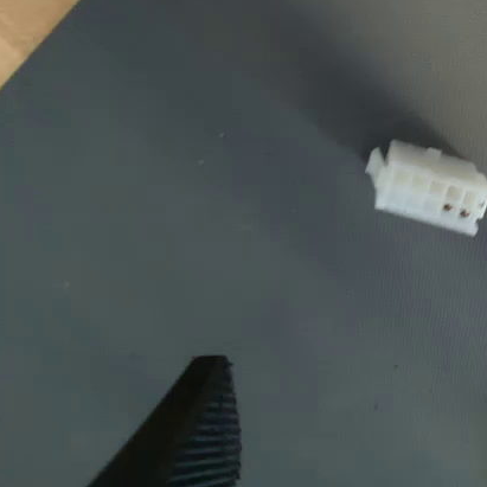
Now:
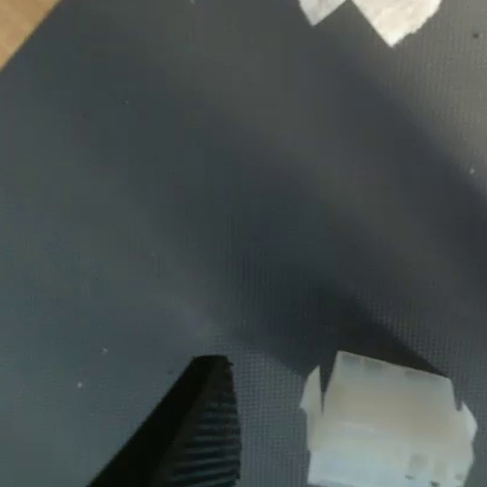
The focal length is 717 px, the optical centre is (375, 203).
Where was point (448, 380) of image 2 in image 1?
[471, 162]
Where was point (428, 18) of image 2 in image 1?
out of view
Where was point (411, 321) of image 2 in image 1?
[450, 119]
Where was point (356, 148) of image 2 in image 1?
out of view
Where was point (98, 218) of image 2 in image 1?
[227, 33]
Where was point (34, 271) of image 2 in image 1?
[178, 74]
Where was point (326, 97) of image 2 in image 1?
out of view
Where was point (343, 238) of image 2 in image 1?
[403, 53]
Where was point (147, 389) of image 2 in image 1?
[255, 168]
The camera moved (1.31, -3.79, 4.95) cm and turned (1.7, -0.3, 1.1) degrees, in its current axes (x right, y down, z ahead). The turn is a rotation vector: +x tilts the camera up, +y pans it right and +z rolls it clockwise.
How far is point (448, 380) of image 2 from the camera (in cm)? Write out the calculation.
In image 1: (471, 162)
Lens distortion: small
Corrected for the turn = (471, 162) rotated by (-1.7, 0.3, -1.1) degrees = (474, 181)
Parallax in y = 181 - 380 = -199 px
Pixels from centre = 181 - 203 = -22 px
Depth = (focal length * move down - pixels from centre * move ahead) / parallax = (717 * (-3.79) - (-22) * 4.95) / (-199) = (-2717.43 - (-108.9)) / (-199) = -2608.53 / (-199) = 13.1 cm
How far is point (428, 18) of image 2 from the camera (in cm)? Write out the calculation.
In image 1: out of view, so can't triangulate
Estimated depth ≈ 11.7 cm
